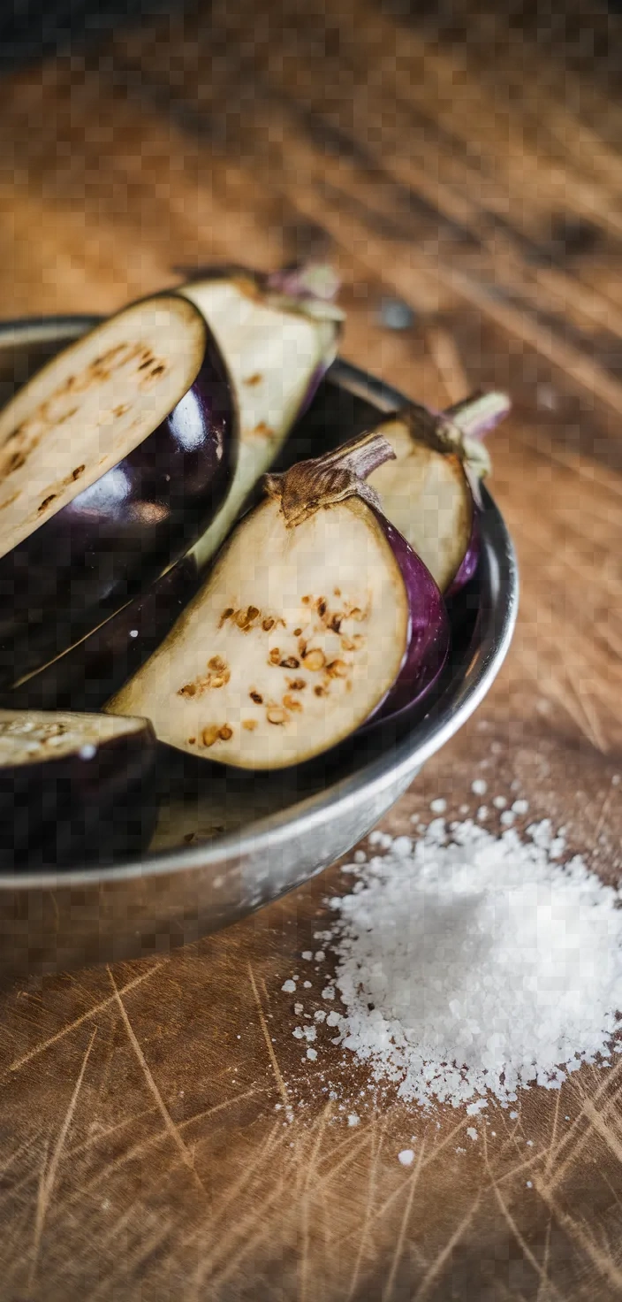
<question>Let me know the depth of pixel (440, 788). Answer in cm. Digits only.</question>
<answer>62.2</answer>
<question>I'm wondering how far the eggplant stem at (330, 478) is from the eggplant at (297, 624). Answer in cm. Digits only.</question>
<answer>4.6</answer>
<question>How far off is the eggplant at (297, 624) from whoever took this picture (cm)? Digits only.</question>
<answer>52.7</answer>
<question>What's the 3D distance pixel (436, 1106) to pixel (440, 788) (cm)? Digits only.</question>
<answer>13.2</answer>
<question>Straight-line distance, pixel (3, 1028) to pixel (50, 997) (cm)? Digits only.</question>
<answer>1.7</answer>
